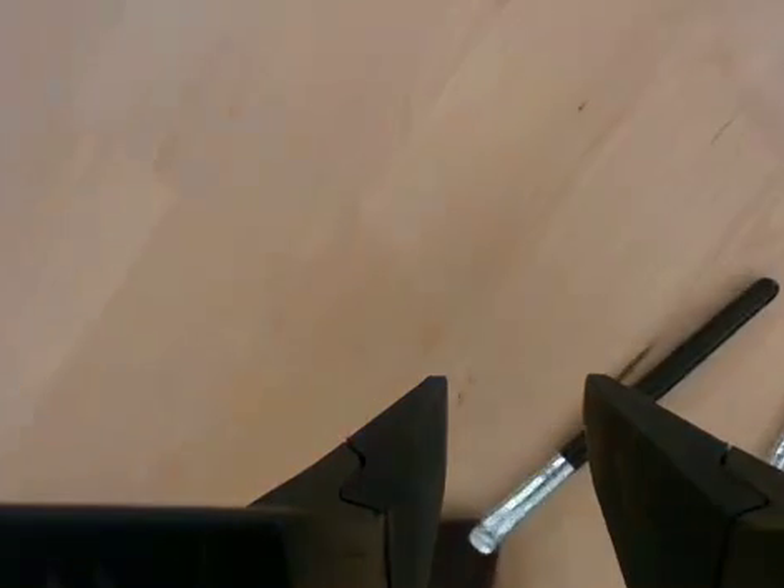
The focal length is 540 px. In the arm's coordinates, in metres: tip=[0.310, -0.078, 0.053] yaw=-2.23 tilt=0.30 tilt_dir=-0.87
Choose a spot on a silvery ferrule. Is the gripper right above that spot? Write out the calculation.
Silvery ferrule: pixel (525, 502)
Where the gripper would land: (472, 354)
Offset right in the image ≈ 0.017 m
Offset up in the image ≈ -0.048 m
Image right, in the arm's axes = (cos(yaw), sin(yaw)) = (cos(-2.23), sin(-2.23)) = (-0.612, -0.790)
Image up, in the arm's axes = (-sin(yaw), cos(yaw)) = (0.790, -0.612)
Move = offset right × image right + offset up × image up = 0.017 × (-0.612, -0.790) + (-0.048) × (0.790, -0.612) = (-0.048, 0.016) m
Target = tip + move = (0.310, -0.078) + (-0.048, 0.016) = (0.262, -0.062) m
Length of the move = √((-0.048)² + 0.016²) = 0.051 m
Lined up (within 0.02 m)? 0.051 ≥ 0.02, so no
